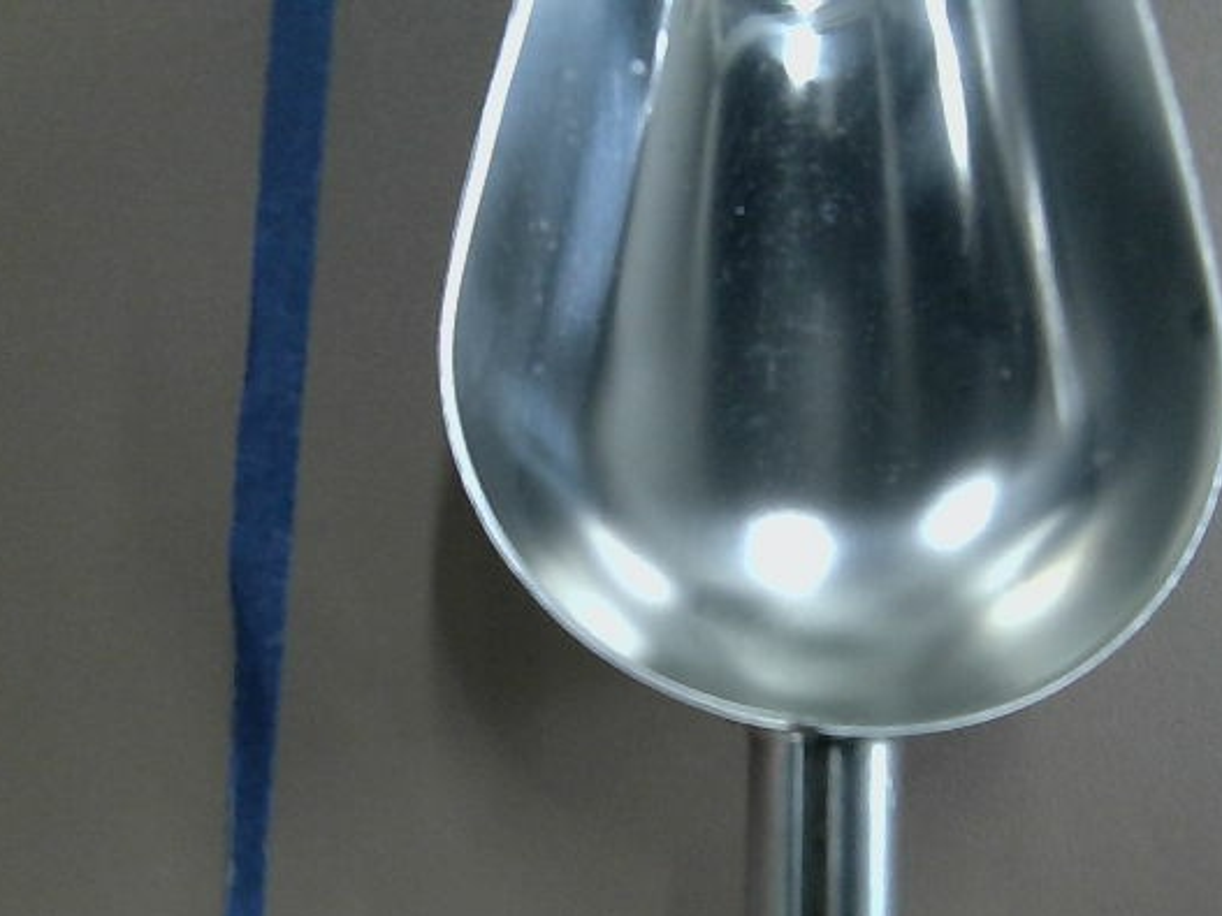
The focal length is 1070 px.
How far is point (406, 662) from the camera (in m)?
0.17
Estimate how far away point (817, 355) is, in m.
0.14
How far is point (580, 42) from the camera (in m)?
0.14
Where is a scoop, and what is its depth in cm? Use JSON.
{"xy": [838, 349], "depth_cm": 14.2}
